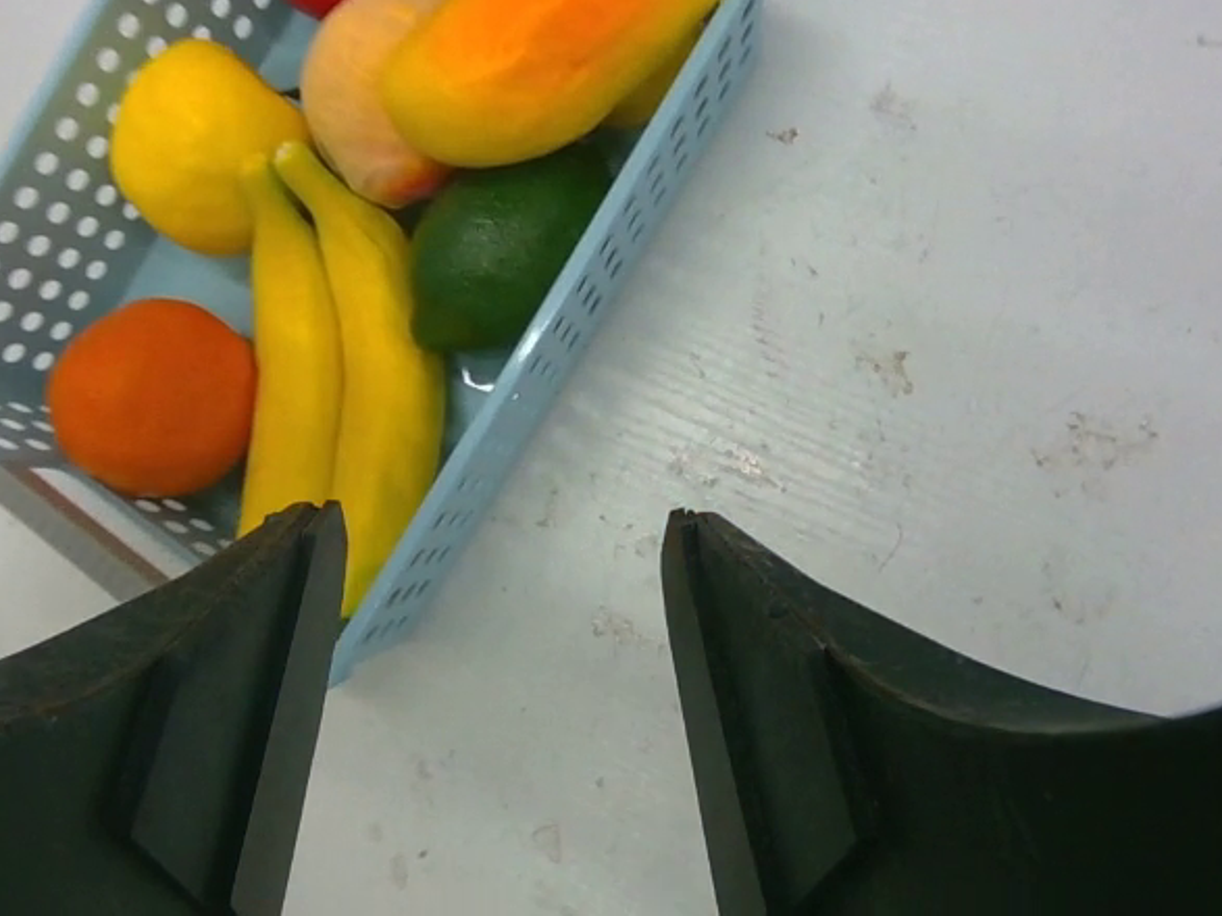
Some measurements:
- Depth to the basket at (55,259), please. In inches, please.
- 14.2in
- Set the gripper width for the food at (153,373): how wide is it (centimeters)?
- 7.0cm
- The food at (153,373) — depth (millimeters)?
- 314mm
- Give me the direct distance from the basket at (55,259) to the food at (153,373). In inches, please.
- 3.5in
